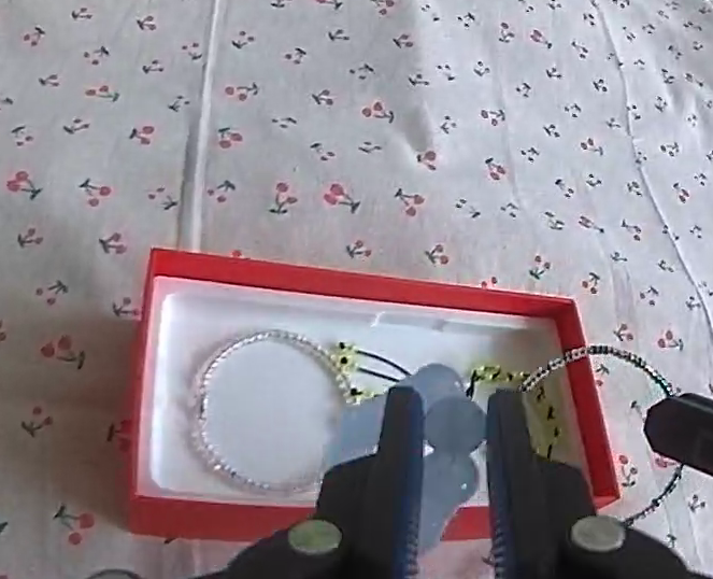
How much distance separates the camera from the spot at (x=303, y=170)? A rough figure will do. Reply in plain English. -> The camera is 328 millimetres from the spot at (x=303, y=170).
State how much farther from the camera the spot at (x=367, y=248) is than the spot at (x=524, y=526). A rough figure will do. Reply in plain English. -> Around 241 millimetres, I think.
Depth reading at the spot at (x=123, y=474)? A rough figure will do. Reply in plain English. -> Somewhere near 239 millimetres.
